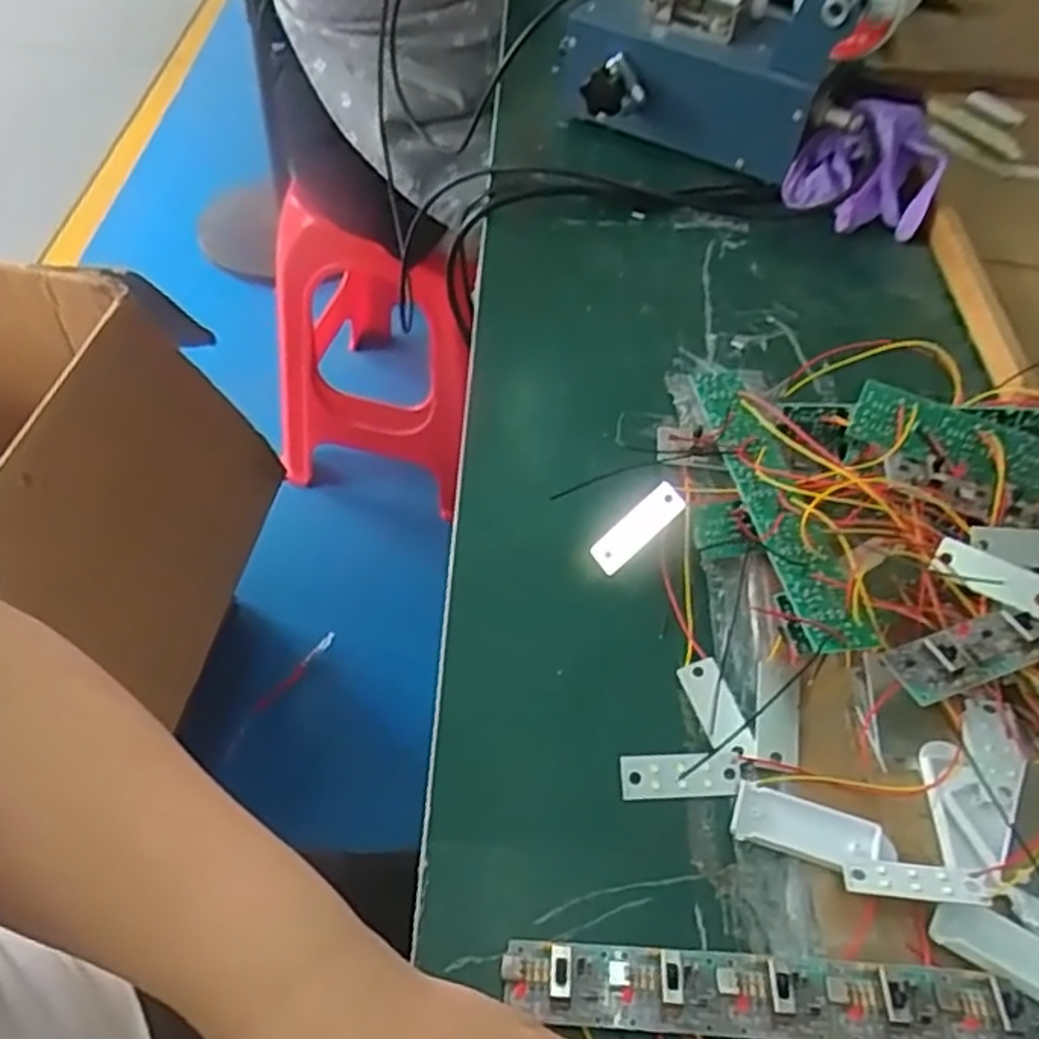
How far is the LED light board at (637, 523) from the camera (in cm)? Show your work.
Edge pixels: (597, 564), (677, 491)
Actual size ≈ 4.8 cm
Size in pixels = √((677 - 597)² + (564 - 491)²) = 108 px
Focal length ≈ 850 px
Distance from the camera = focal length · actual size / size in pixels = 850 · 4.8 / 108 = 37.8 cm
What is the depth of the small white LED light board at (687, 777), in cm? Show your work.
Edge pixels: (620, 780), (741, 773)
Actual size ≈ 4.6 cm
Size in pixels = √((741 - 620)² + (780 - 773)²) = 121 px
Distance from the camera = focal length · actual size / size in pixels = 850 · 4.6 / 121 = 32.3 cm
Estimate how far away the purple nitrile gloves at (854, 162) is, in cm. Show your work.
Edge pixels: (907, 103), (841, 234)
Actual size ≈ 8.9 cm
Size in pixels = √((907 - 841)² + (234 - 103)²) = 147 px
Distance from the camera = focal length · actual size / size in pixels = 850 · 8.9 / 147 = 51.5 cm
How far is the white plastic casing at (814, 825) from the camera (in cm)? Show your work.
Edge pixels: (734, 808), (897, 858)
Actual size ≈ 6.1 cm
Size in pixels = √((897 - 734)² + (858 - 808)²) = 170 px
Distance from the camera = focal length · actual size / size in pixels = 850 · 6.1 / 170 = 30.5 cm
